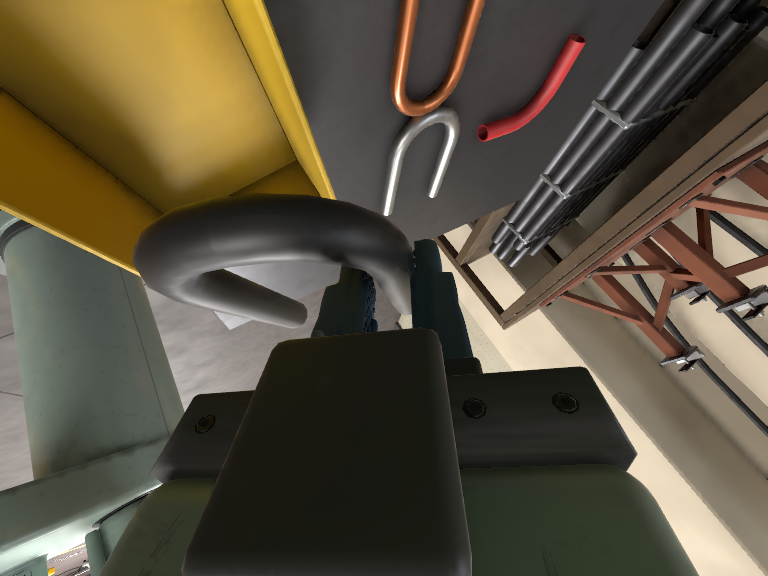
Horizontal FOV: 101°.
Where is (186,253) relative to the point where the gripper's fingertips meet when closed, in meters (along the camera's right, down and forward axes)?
(-0.063, 0.000, -0.065)

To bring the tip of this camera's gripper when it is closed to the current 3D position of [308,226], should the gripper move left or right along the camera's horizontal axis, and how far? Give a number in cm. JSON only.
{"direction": "left", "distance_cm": 2.7}

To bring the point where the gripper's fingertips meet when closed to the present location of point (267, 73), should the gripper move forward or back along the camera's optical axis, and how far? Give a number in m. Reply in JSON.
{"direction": "forward", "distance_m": 0.034}

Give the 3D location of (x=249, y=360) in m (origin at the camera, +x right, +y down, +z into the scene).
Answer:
(-1.115, 0.601, 2.618)

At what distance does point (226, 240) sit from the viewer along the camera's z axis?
0.295 feet

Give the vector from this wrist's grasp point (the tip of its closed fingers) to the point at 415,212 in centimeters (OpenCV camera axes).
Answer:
(4.8, -11.8, 37.7)

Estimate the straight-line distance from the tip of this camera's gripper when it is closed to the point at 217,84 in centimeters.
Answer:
19.6

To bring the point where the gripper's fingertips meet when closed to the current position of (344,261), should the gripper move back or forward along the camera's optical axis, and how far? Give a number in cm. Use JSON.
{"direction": "back", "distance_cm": 5.3}

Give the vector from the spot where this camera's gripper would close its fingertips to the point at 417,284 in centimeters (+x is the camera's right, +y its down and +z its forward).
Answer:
(0.8, 0.9, -3.7)

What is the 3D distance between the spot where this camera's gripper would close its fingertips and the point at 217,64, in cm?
19.5

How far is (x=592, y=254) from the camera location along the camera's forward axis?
85.0 cm

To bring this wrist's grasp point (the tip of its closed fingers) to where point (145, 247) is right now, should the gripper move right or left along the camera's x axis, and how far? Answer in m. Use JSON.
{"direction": "left", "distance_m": 0.079}

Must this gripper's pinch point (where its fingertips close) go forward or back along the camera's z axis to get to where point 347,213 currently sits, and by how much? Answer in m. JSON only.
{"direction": "back", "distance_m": 0.059}

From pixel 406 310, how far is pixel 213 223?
0.145 meters

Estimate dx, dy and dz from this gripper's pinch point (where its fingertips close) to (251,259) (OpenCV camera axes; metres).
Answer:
(-0.045, 0.001, -0.062)

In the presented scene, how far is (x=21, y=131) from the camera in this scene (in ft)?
0.557

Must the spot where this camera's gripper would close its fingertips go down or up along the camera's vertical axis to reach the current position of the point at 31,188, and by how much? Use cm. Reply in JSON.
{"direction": "up", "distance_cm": 3.8}

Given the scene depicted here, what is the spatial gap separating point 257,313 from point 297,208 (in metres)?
0.111

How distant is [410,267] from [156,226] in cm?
9.0

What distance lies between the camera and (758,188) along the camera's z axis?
72.7 cm
